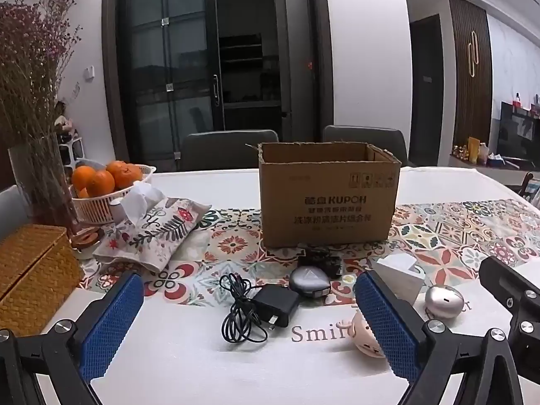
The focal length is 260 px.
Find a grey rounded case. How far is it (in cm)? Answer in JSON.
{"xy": [308, 278], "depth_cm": 32.0}
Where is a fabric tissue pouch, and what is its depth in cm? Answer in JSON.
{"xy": [151, 233], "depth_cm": 38.8}
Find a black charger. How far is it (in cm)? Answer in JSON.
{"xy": [276, 304], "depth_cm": 28.0}
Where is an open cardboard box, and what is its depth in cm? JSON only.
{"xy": [329, 193], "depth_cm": 37.2}
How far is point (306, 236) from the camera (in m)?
0.411
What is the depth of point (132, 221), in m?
0.391
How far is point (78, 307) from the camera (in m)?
0.303
